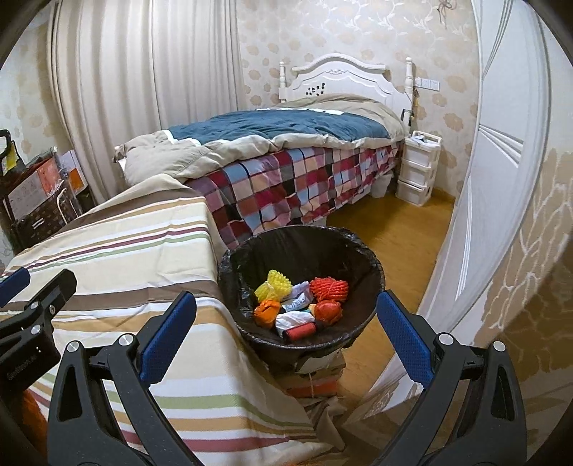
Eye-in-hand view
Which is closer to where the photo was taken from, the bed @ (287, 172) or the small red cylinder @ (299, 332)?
small red cylinder

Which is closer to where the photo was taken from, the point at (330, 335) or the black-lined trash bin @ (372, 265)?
point at (330, 335)

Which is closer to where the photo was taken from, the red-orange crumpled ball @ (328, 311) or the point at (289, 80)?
red-orange crumpled ball @ (328, 311)

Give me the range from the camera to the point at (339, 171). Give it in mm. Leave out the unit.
1040

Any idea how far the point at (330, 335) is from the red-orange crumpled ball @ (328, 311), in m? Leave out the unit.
0.071

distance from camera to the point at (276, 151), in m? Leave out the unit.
0.748

